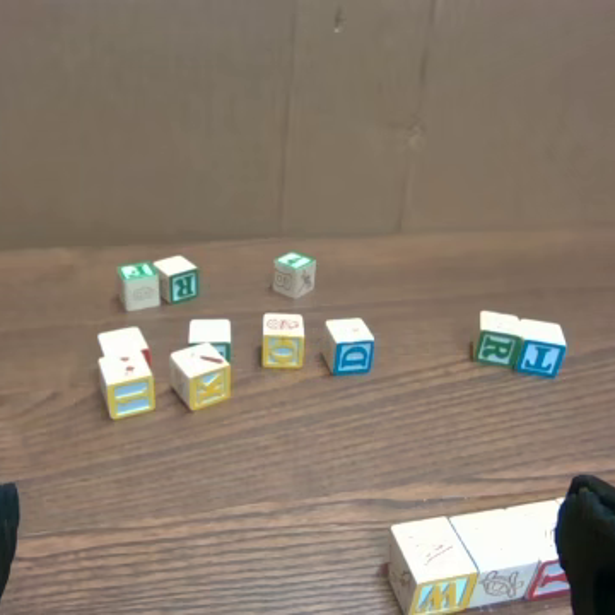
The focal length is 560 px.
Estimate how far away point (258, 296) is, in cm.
52.2
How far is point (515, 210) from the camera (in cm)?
69.5
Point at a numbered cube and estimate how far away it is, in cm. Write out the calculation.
Pixel: (286, 335)
Edge pixels: (283, 315), (283, 368)
Size in the image = 368 - 315 = 53 px
Real size ≈ 4.0 cm
Depth = focal length × real size / size in the image = 560 × 4.0 / 53 = 42.3 cm
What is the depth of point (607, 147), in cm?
67.4
